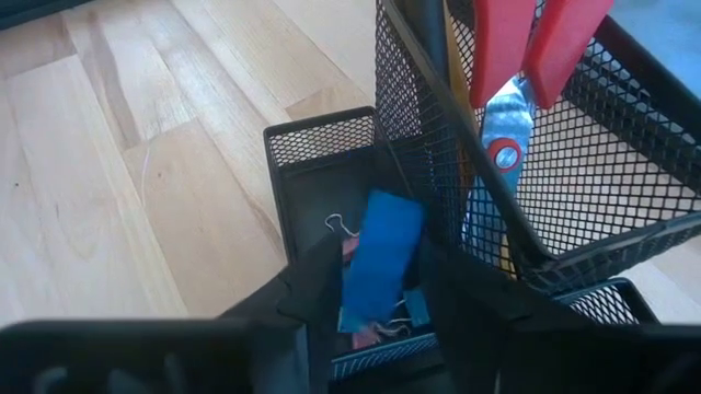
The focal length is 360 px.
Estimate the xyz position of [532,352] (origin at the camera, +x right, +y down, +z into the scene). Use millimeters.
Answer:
(26, 22, 50)

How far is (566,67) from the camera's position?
0.330ft

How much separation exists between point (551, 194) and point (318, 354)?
0.170 m

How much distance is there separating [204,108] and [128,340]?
0.213 metres

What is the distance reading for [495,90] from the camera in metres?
0.103

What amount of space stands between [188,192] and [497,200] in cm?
16.8

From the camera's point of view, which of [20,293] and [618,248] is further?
[20,293]

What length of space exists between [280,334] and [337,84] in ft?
0.675

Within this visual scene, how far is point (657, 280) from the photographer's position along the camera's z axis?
16.9 centimetres

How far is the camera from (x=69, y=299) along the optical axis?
164 mm

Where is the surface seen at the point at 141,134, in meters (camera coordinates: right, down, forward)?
(-0.126, -0.039, 0.214)

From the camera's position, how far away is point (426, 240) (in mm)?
100

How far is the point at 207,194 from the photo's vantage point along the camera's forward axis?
0.192 m

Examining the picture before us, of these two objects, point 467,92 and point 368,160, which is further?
point 368,160

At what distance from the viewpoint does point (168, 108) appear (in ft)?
0.736

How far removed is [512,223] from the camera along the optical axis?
71mm

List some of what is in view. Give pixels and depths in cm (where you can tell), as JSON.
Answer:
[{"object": "red-handled scissors", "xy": [495, 55], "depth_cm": 9.7}, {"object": "wire clip", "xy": [343, 227]}, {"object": "small blue block", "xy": [385, 246]}, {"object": "organizer", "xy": [317, 139], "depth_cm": 17.8}]

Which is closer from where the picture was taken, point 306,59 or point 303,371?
point 303,371
